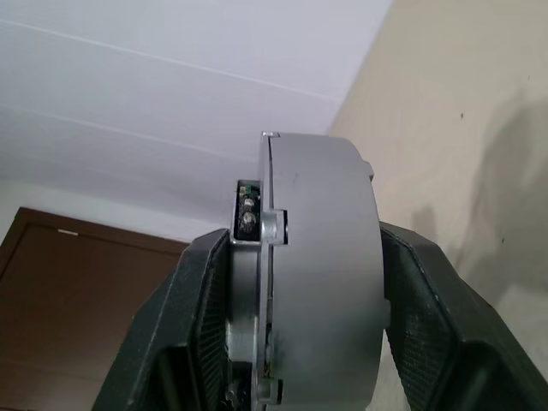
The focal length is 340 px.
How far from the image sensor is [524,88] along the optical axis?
7.73 inches

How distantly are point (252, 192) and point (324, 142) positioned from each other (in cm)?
2.7

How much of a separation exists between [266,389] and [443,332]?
1.59 inches

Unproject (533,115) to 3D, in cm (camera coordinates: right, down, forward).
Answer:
(14.6, -5.0, 18.5)

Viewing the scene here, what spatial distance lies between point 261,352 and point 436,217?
0.227 meters

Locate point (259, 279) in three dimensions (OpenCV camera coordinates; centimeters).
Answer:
(-0.3, 1.7, 7.8)

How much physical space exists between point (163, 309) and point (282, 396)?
0.119 feet

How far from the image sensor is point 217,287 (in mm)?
76

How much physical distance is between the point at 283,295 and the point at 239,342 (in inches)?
1.13

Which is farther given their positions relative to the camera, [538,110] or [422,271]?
[538,110]

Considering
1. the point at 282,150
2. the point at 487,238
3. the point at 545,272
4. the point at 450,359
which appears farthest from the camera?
the point at 487,238

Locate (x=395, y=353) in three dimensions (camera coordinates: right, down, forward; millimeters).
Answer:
(30, 35, 80)

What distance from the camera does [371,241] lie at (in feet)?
0.262

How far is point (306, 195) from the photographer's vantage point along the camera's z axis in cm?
8.6

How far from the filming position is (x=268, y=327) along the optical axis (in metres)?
0.074

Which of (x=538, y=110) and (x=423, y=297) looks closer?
(x=423, y=297)

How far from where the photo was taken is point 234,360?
0.099 m

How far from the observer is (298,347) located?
7.4 cm

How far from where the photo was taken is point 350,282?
76mm

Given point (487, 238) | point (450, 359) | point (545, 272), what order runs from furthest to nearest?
point (487, 238) > point (545, 272) > point (450, 359)

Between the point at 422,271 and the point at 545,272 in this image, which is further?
the point at 545,272

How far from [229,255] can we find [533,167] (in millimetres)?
176

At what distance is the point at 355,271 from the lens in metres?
0.077
